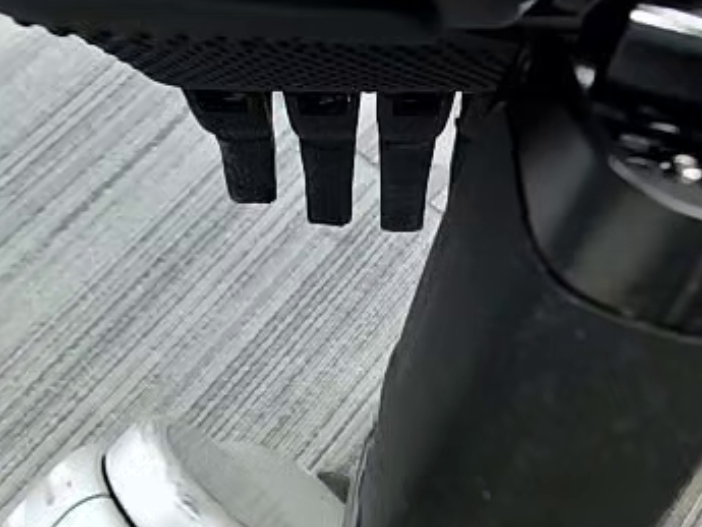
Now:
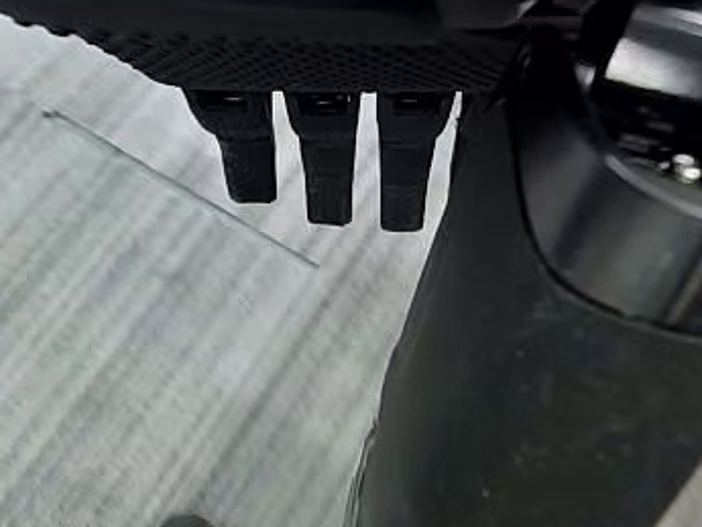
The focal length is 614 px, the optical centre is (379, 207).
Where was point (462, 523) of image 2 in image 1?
on the gripper
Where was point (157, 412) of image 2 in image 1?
[323, 367]
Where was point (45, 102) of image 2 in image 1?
hidden
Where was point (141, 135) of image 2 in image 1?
hidden
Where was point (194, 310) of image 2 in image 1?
[365, 273]
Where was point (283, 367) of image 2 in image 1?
hidden
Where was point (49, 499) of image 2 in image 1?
[217, 434]
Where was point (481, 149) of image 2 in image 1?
on the gripper
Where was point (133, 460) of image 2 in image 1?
[296, 410]
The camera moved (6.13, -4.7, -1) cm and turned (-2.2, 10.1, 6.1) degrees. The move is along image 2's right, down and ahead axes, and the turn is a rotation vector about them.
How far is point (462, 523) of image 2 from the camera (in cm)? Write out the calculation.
In image 1: it moves with the camera, so can't triangulate
Depth by eye ≈ 8.3 cm
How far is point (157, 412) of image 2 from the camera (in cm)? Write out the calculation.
In image 1: (323, 367)
Lens distortion: small
Without the rotation = (323, 367) rotated by (2.2, -10.1, -6.1) degrees = (229, 357)
Shift in x = 229 − 157 = 72 px
Pixels from centre = 229 − 379 = -150 px
Depth = (focal length × move right − pixels from centre × move ahead) / shift = (614 × 6.13 − (-150) × (-1)) / 72 = (3763.82 − 150) / 72 = 3613.82 / 72 = 50.2 cm
